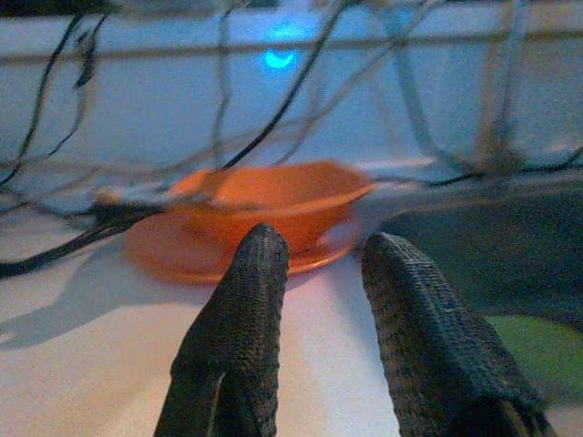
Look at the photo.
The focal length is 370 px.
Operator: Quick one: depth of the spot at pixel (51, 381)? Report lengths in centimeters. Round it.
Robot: 20 centimeters
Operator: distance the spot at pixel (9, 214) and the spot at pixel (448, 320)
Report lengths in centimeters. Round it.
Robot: 56 centimeters
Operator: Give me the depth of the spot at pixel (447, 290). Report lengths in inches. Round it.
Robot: 3 inches
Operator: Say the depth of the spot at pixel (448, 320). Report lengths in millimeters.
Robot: 64 millimeters
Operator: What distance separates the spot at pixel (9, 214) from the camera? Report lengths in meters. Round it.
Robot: 0.46 meters
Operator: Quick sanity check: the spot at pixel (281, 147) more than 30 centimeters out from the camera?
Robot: yes
